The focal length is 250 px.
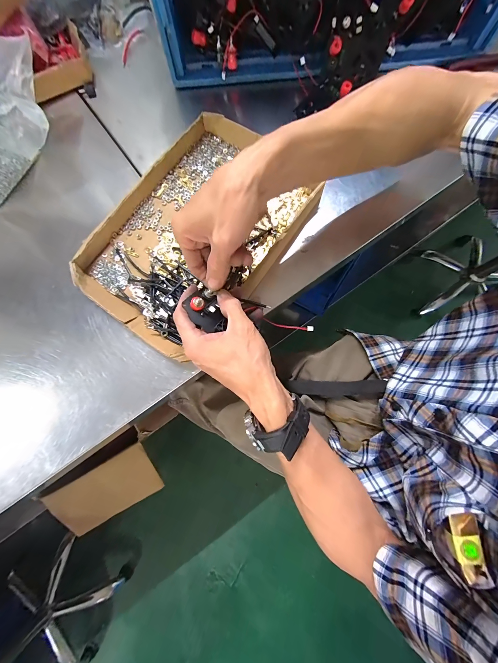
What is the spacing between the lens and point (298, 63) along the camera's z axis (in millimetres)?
415

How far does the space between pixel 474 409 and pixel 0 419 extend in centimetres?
82.3

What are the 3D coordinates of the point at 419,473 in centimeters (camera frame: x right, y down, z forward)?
(18.8, 15.7, 27.3)

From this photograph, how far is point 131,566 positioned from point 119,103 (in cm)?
140.8

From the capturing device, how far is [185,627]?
0.908 metres

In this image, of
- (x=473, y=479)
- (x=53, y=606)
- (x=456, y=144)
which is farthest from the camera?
(x=53, y=606)

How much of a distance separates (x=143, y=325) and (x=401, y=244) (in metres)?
1.114

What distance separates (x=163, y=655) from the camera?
0.908 metres

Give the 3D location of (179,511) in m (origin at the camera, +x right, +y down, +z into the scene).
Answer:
(-0.295, 0.763, 1.047)

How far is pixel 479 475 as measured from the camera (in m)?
0.218

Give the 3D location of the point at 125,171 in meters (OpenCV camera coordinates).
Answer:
(-0.203, -0.262, 0.404)

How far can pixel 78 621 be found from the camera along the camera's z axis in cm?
90.1

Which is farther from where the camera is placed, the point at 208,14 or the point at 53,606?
the point at 53,606

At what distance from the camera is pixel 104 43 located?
45.3cm

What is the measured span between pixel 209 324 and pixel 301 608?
1378mm

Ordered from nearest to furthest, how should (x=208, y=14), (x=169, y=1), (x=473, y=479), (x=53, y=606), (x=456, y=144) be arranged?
(x=473, y=479) → (x=456, y=144) → (x=169, y=1) → (x=208, y=14) → (x=53, y=606)

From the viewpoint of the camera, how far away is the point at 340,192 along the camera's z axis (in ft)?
1.239

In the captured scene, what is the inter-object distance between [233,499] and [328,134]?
1301 millimetres

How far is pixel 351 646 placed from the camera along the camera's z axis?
975 mm

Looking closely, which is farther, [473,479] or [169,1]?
[169,1]

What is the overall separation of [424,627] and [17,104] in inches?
27.70

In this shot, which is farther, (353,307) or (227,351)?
(353,307)

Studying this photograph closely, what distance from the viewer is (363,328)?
1198mm
